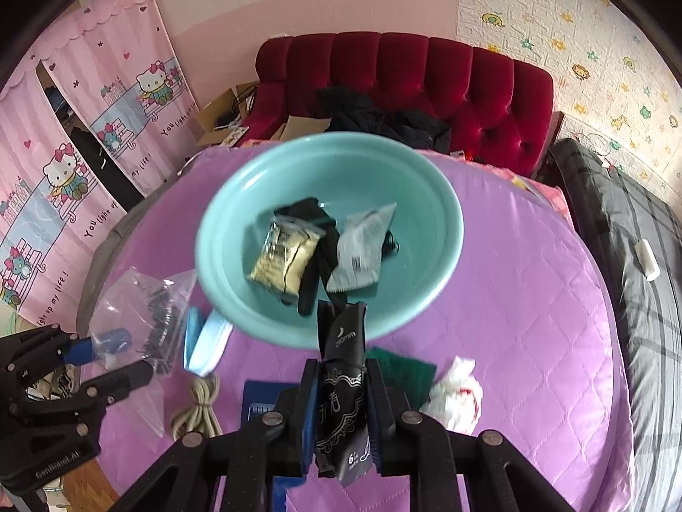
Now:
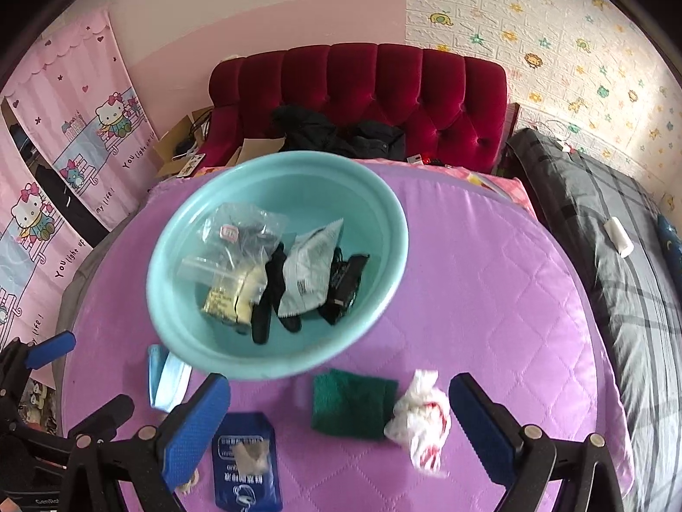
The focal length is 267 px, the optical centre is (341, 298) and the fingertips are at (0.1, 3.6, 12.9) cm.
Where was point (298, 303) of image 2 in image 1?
[350, 279]
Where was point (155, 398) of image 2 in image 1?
[189, 360]
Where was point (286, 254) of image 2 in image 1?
[339, 231]
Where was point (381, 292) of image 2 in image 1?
[435, 278]
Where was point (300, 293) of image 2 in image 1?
[354, 270]
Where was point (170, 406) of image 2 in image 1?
[203, 370]
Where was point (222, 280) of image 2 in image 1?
[273, 249]
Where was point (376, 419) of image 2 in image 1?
[413, 400]
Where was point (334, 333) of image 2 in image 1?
[384, 312]
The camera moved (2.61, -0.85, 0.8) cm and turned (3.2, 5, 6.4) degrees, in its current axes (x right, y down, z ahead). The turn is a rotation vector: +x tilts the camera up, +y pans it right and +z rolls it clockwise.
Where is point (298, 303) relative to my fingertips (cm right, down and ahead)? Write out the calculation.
In image 1: (350, 279)
Lens distortion: small
Without the rotation = (350, 279) rotated by (-3.2, -5, -6.4) degrees = (325, 294)
Parallax in x = 325 - 298 = 27 px
Pixels from centre = 325 - 341 = -16 px
Depth = (focal length * move right - pixels from centre * move ahead) / parallax = (267 * 2.61 - (-16) * 0.8) / 27 = (696.87 - (-12.8)) / 27 = 709.67 / 27 = 26.3 cm
Right of the camera = (x - centre x) * depth / focal length = (298 - 341) * 26.3 / 267 = -4.2 cm
Down from the camera = (y - centre y) * depth / focal length = (303 - 298) * 26.3 / 267 = 0.5 cm
Offset = (right, down, depth) - fingertips = (-4.2, 0.5, 26.3) - (0.1, 3.6, 12.9) = (-4.3, -3.1, 13.4) cm
Between the fingers? no
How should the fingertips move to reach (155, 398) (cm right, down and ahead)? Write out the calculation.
In image 1: (189, 360)
Lens distortion: too large to triangulate
Depth by eye ~ 22.4 cm
Right of the camera ~ -20.3 cm
Down from the camera ~ 10.9 cm
Offset = (right, down, depth) - fingertips = (-20.3, 10.9, 22.4) - (0.1, 3.6, 12.9) = (-20.4, 7.3, 9.5) cm
Between the fingers? no
